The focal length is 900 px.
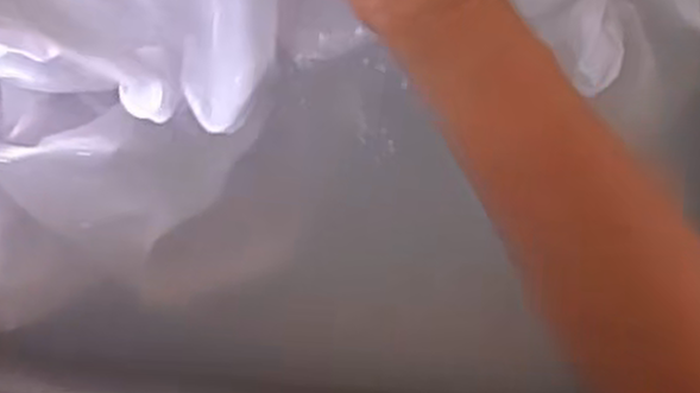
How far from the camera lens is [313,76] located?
16.76 inches

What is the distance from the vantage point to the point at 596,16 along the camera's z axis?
431 mm

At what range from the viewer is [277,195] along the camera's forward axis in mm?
439

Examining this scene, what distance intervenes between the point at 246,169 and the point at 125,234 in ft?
0.204

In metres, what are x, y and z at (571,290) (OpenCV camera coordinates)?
(0.074, 0.031, 0.295)

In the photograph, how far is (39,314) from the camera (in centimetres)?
43.4

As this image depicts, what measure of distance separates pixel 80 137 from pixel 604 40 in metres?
0.253

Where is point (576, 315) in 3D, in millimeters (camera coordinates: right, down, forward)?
(77, 40, 299)

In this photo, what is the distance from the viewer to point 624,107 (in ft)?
1.422

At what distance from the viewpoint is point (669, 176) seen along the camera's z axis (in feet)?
1.403

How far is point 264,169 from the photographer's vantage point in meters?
0.436

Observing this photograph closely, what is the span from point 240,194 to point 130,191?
5.0 cm

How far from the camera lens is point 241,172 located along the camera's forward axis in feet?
1.431

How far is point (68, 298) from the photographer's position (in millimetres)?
435

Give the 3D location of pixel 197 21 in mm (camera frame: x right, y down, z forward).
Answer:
(-61, -72, 373)

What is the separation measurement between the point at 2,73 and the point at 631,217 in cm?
28.7
